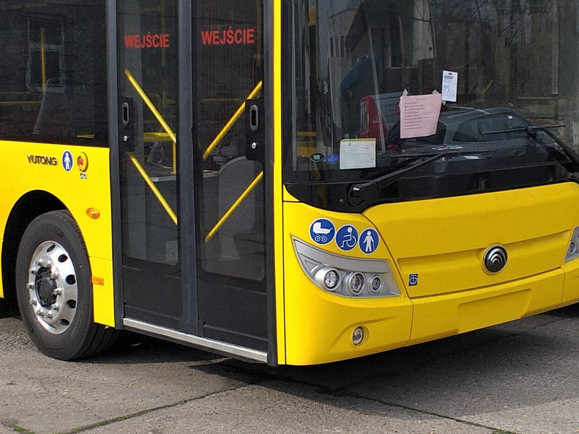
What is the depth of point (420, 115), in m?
5.340
